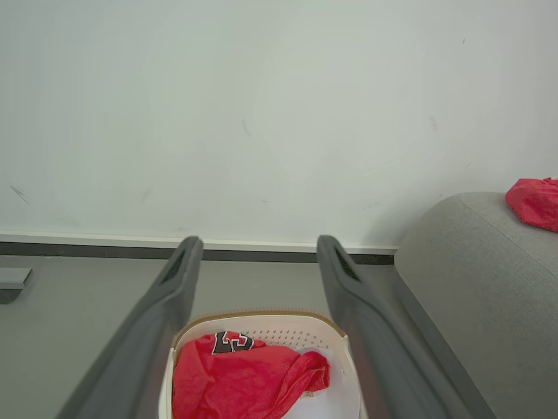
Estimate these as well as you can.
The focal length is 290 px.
**Given 20 cm, is the surface at (37, 132) nearer the camera than that?
1) Yes 2) No**
2)

**I need to know: is the surface at (333, 389) nearer the camera than the surface at (203, 102) is?
1) Yes 2) No**
1)

**depth from camera for the surface at (336, 259)
1) 5 cm 2) 9 cm**
2)

**40 cm: is the surface at (474, 157) farther than that from the camera?
1) Yes 2) No**
1)

**For the surface at (7, 126) and the surface at (500, 123), which is farther from the camera?
1) the surface at (500, 123) 2) the surface at (7, 126)**
1)

**How far is it from the surface at (37, 132) over to the surface at (7, 126)?
1) 2 cm 2) 9 cm 3) 3 cm 4) 5 cm**
4)

**How distant is the surface at (333, 389) from the surface at (203, 102)?
1) 437 cm 2) 56 cm 3) 112 cm 4) 221 cm**
2)

**Between the surface at (500, 123) and the surface at (474, 157), what's the distance?
1) 19 cm 2) 13 cm 3) 9 cm**
3)

